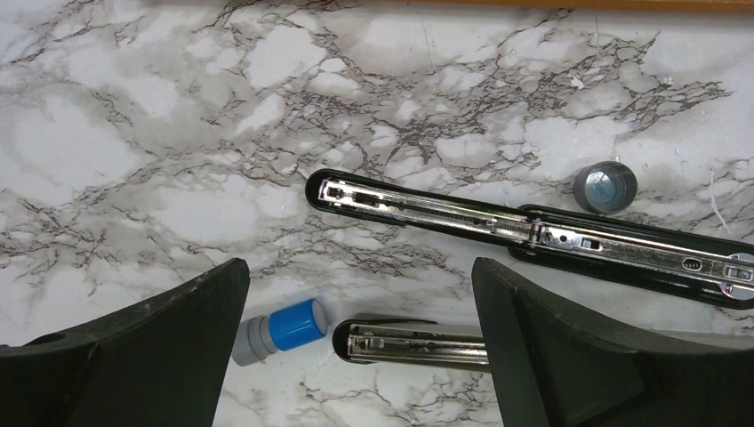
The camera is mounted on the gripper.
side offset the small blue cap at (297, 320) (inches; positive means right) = -1.8
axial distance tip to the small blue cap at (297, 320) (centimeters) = 2.7
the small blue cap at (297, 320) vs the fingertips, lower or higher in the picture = lower
